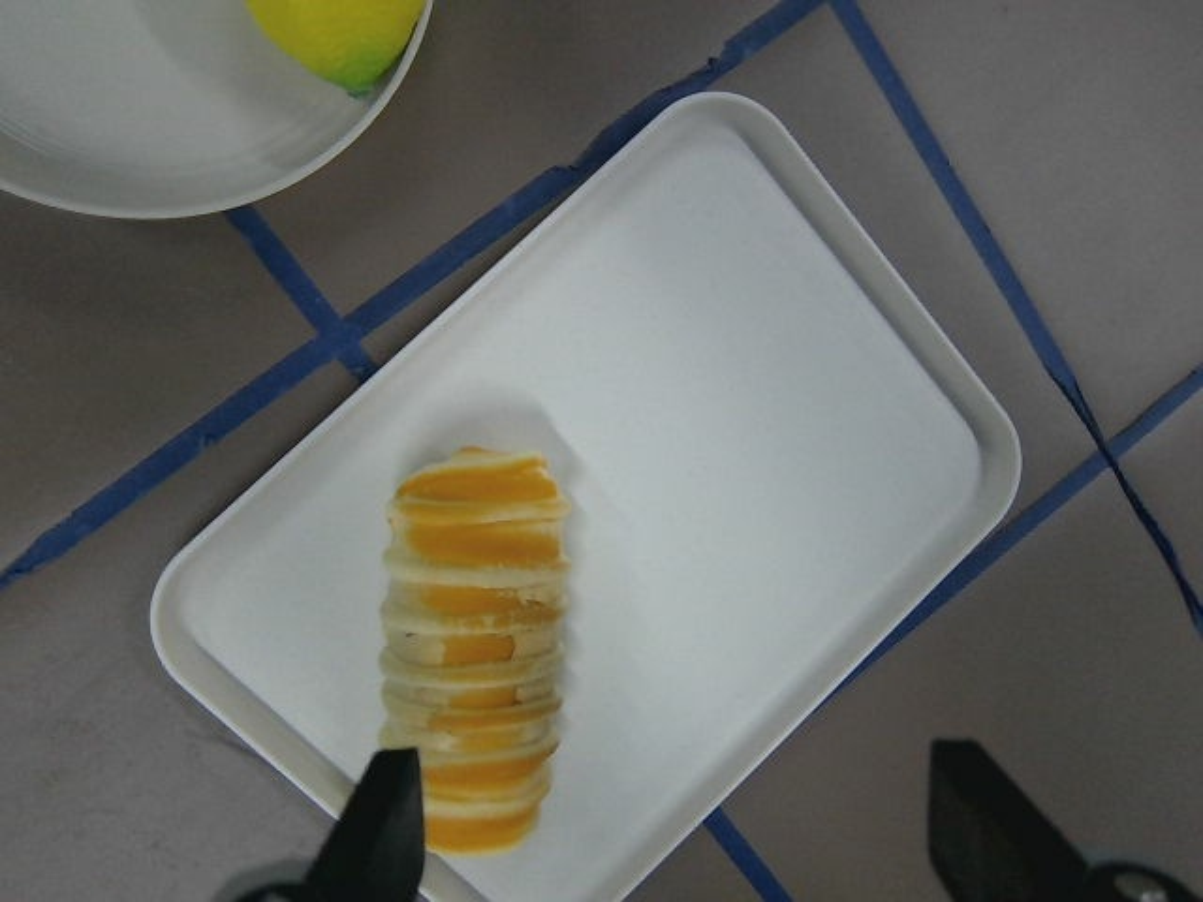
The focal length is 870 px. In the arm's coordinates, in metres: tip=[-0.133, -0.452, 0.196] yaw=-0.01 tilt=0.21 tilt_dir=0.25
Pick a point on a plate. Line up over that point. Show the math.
Plate: pixel (779, 455)
Where the gripper would land: (554, 591)
Gap right in the picture ≈ 0.099 m
Gap up in the picture ≈ 0.042 m
Picture right, in the arm's axes = (cos(yaw), sin(yaw)) = (cos(-0.01), sin(-0.01)) = (1.000, -0.010)
Picture up, in the arm's axes = (-sin(yaw), cos(yaw)) = (0.010, 1.000)
Move = gap right · picture right + gap up · picture up = 0.099 · (1.000, -0.010) + 0.042 · (0.010, 1.000) = (0.099, 0.041) m
New position = tip + move = (-0.133, -0.452) + (0.099, 0.041) = (-0.034, -0.411) m
Length of the move = √(0.099² + 0.041²) = 0.107 m
Lined up to begin with (within 0.02 m)? 0.107 ≥ 0.02, so no
